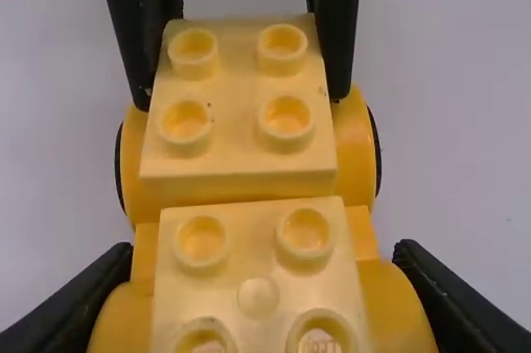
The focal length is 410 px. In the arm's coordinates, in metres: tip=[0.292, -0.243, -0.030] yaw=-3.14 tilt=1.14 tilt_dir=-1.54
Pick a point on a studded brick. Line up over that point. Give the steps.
Studded brick: pixel (258, 306)
Where the gripper would land: (269, 264)
Gap right in the image ≈ 0.000 m
Gap up in the image ≈ -0.017 m
Image right, in the arm's axes = (cos(yaw), sin(yaw)) = (cos(-3.14), sin(-3.14)) = (-1.000, -0.002)
Image up, in the arm's axes = (-sin(yaw), cos(yaw)) = (0.002, -1.000)
Move = gap right * image right + gap up * image up = 0.000 * (-1.000, -0.002) + (-0.017) * (0.002, -1.000) = (0.000, 0.017) m
Goal = tip + move = (0.292, -0.243) + (0.000, 0.017) = (0.292, -0.226) m
Distance to move = sqrt(0.000^2 + 0.017^2) = 0.017 m
Lined up before the move (within 0.02 m)? 0.017 < 0.02, so yes
